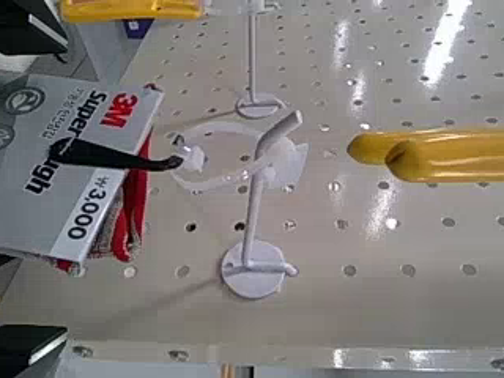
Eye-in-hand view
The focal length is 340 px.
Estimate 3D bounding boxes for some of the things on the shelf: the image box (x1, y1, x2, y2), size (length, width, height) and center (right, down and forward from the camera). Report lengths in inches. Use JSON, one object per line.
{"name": "white plastic hook", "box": [220, 110, 306, 299], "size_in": [1.4, 1.2, 3.8], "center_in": [-0.1, 0.4, 5.7]}

